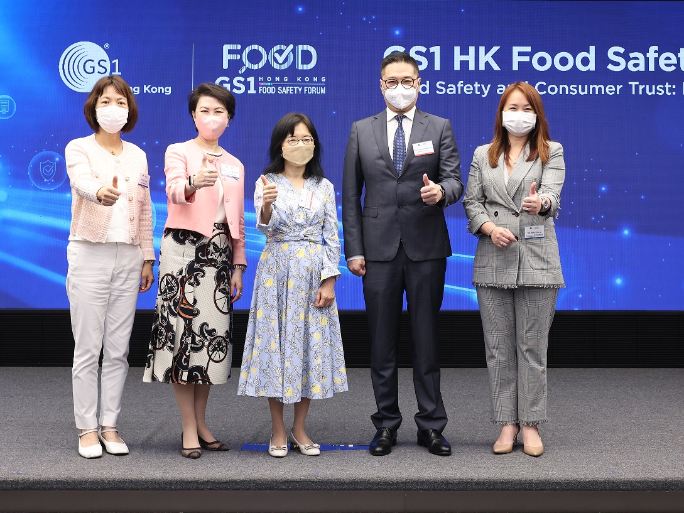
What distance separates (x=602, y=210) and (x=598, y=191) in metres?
0.12

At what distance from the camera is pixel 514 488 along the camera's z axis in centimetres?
279

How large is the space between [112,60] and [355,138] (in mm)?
2807

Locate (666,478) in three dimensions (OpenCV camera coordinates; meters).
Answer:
(1.05, 0.72, 2.79)

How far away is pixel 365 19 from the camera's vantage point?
549 centimetres

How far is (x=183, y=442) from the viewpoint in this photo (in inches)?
124

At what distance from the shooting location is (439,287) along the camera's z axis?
129 inches

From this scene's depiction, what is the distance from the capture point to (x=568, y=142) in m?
5.53

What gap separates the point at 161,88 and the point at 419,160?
282 centimetres

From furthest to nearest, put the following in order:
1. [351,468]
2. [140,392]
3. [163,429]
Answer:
[140,392] > [163,429] > [351,468]

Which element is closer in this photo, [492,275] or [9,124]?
[492,275]

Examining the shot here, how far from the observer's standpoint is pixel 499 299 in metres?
3.23

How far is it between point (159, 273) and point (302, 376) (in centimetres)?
64

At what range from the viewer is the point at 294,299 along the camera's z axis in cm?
305

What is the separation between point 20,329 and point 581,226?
12.1ft

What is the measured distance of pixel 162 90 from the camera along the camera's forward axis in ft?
18.0

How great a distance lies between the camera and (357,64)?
18.1 ft

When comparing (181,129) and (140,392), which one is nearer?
(140,392)

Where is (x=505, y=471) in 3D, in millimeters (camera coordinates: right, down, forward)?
(547, 722, 2871)

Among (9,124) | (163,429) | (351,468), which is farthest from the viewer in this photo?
(9,124)

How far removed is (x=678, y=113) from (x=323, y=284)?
3494 millimetres

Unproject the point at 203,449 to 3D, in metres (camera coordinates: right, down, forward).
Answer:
(-0.53, 0.73, 3.24)

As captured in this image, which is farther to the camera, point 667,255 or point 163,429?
point 667,255
